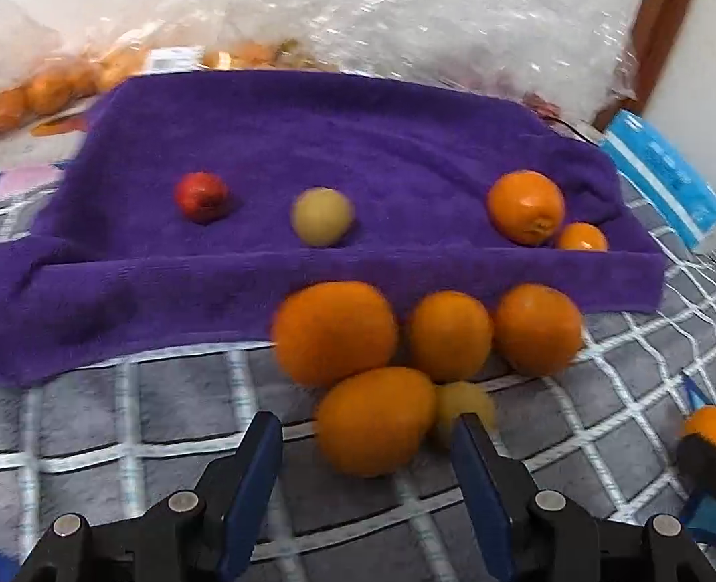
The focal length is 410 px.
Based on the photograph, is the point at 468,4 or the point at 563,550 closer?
the point at 563,550

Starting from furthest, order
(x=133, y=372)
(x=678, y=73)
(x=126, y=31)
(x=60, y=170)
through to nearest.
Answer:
(x=678, y=73)
(x=126, y=31)
(x=60, y=170)
(x=133, y=372)

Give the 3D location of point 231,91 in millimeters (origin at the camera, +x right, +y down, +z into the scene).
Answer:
(-89, -142, 258)

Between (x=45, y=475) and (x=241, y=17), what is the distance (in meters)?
0.353

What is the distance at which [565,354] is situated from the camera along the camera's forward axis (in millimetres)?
153

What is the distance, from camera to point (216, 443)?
120 millimetres

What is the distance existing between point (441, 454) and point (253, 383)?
0.071 m

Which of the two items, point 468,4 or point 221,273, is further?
point 468,4

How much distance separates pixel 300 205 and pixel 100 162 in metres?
0.109

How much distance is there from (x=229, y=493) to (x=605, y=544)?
3.03 inches

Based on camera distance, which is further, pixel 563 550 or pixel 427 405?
pixel 427 405

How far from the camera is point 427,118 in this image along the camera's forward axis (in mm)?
312

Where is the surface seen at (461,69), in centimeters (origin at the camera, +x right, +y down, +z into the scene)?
(9.1, -20.1, 32.4)

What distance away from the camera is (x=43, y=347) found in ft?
0.367

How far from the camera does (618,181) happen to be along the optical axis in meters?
0.232

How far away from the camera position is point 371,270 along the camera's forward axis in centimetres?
14.4

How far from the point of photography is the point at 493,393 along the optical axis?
157 millimetres

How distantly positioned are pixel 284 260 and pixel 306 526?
0.084 metres

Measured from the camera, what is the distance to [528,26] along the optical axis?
28.3 centimetres

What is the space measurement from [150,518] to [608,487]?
0.533ft

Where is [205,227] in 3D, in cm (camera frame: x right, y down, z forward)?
(-7.2, -3.1, 18.4)

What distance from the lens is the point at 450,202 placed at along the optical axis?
0.792 ft

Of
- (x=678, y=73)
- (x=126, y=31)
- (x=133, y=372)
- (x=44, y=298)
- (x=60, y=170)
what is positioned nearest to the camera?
(x=44, y=298)
